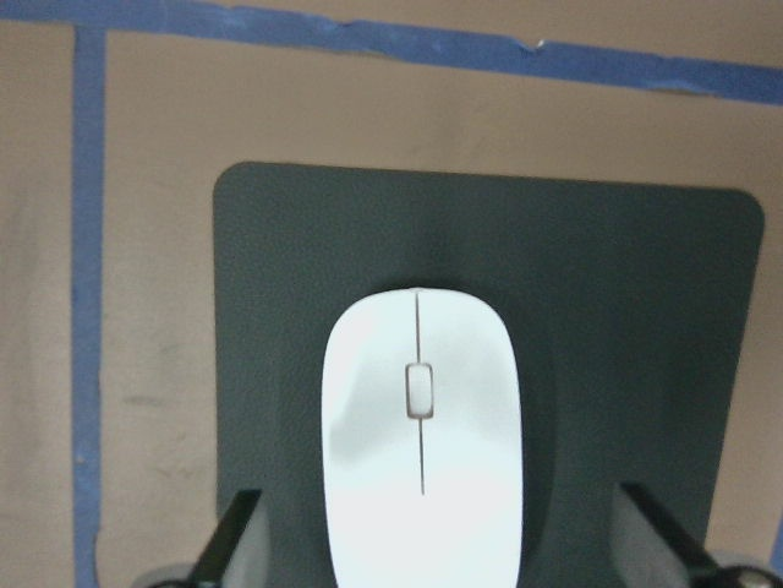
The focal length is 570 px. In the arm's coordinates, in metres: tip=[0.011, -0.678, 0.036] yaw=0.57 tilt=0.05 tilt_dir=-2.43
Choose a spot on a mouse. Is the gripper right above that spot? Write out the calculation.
Mouse: pixel (422, 430)
Spot straight below the gripper: (435, 492)
Gap right in the image ≈ -0.003 m
Gap up in the image ≈ 0.019 m
Image right, in the arm's axes = (cos(yaw), sin(yaw)) = (cos(0.57), sin(0.57)) = (0.842, 0.540)
Image up, in the arm's axes = (-sin(yaw), cos(yaw)) = (-0.540, 0.842)
Move = gap right × image right + gap up × image up = -0.003 × (0.842, 0.540) + 0.019 × (-0.540, 0.842) = (-0.013, 0.014) m
Target = tip + move = (0.011, -0.678) + (-0.013, 0.014) = (-0.002, -0.664) m
Distance to move = √((-0.013)² + 0.014²) = 0.019 m
Lined up (within 0.02 m)? 0.019 < 0.02, so yes
